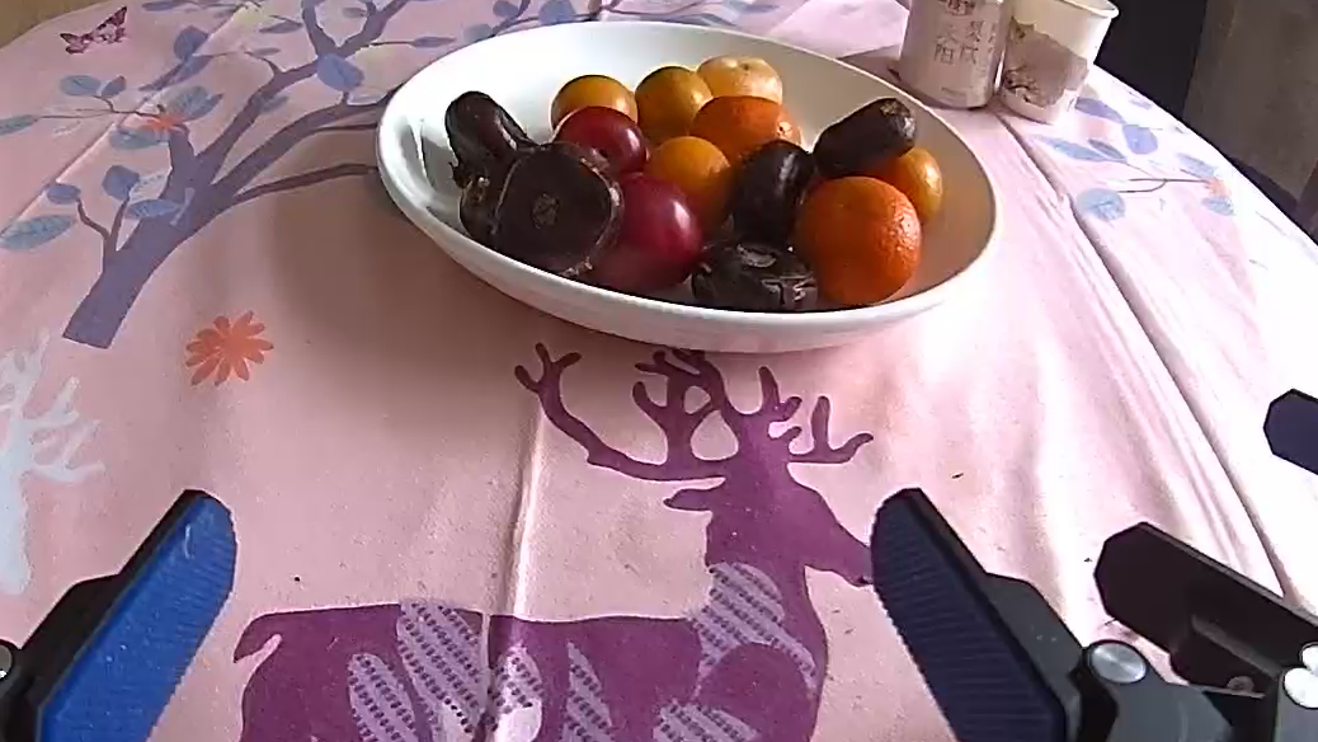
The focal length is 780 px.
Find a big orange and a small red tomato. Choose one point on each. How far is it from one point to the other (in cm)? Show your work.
Big orange: at (853, 229), depth ≈ 24.3 cm
Small red tomato: at (599, 131), depth ≈ 28.9 cm
Gap in the image plane ≈ 9.0 cm
Depth gap = 28.9 − 24.3 = 4.6 cm
Total distance = √(gap in the image plane² + depth gap²) = √(9.0² + 4.6²) = 10.1 cm
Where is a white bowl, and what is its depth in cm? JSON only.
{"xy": [514, 67], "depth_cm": 38.0}
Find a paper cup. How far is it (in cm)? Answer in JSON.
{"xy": [1058, 28], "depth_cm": 37.8}
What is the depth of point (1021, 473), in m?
0.212
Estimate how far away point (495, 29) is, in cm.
48.2
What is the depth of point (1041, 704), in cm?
6.0
